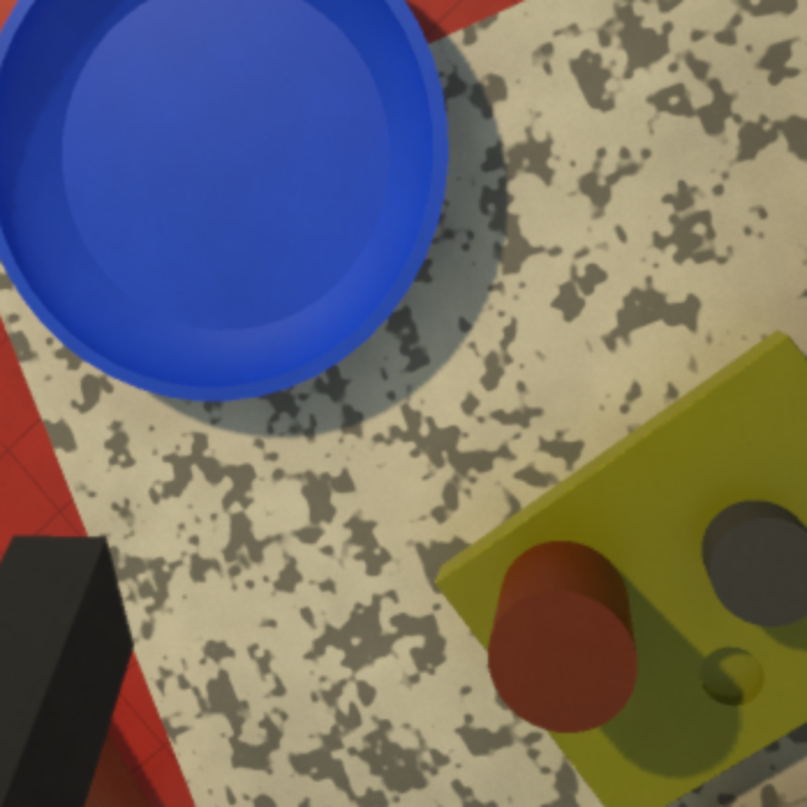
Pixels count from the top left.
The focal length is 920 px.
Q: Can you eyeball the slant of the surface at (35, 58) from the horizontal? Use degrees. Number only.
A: 45
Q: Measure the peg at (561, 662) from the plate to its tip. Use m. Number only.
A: 0.04
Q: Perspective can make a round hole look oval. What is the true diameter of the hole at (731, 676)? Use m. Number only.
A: 0.02
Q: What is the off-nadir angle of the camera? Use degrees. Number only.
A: 15
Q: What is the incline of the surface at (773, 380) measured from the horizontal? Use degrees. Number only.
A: 0
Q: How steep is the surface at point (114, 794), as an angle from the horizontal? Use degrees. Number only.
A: 90
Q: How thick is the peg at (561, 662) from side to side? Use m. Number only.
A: 0.04
